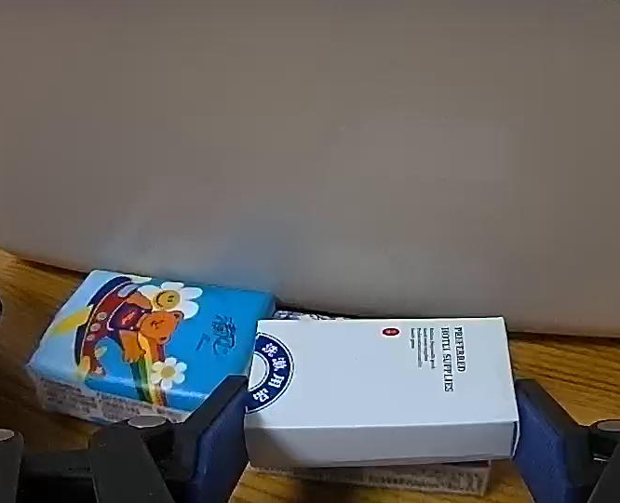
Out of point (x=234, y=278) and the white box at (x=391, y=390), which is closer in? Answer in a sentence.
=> The white box at (x=391, y=390) is closer to the camera.
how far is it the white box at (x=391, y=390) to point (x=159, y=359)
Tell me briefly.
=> Straight line: 8.0 cm.
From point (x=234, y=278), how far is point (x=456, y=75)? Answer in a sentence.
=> That's roughly 9.8 cm.
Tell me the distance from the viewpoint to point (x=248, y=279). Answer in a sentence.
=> I'd estimate 21.0 cm.
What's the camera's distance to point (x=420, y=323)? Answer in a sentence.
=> I'd estimate 14.4 cm.
